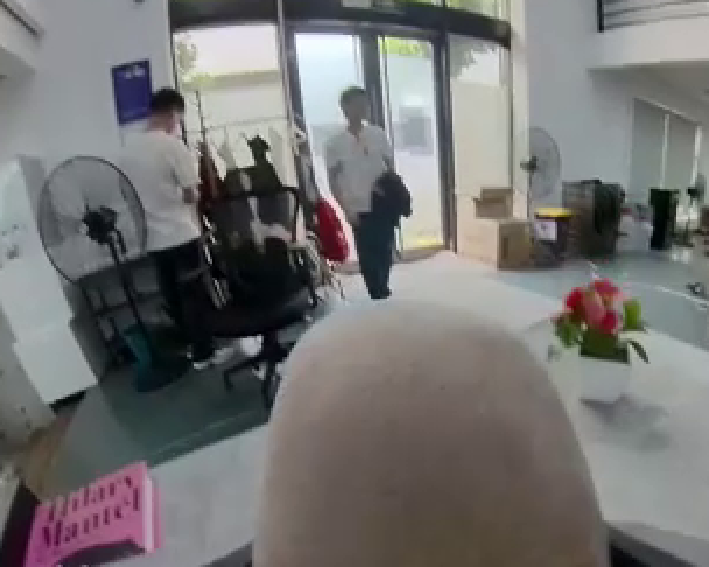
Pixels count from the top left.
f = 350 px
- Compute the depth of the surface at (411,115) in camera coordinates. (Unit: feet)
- roughly 12 ft
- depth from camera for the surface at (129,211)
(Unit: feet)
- roughly 7 ft
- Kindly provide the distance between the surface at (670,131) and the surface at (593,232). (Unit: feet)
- roughly 9 ft
